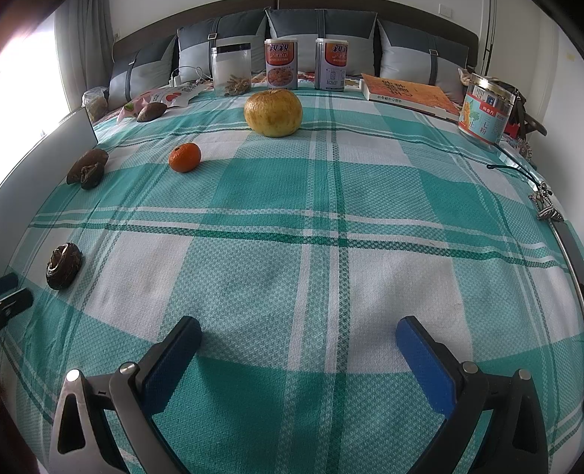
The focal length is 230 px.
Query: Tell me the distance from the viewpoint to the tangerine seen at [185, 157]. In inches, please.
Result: approximately 7.6 in
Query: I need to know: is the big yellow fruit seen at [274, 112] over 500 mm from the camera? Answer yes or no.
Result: no
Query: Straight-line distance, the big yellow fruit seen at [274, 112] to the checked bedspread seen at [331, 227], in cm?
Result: approximately 14.5 cm
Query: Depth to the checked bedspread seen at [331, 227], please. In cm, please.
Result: approximately 14.9 cm
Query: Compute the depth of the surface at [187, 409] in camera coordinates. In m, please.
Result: approximately 0.077 m
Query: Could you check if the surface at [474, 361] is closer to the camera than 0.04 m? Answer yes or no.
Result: no
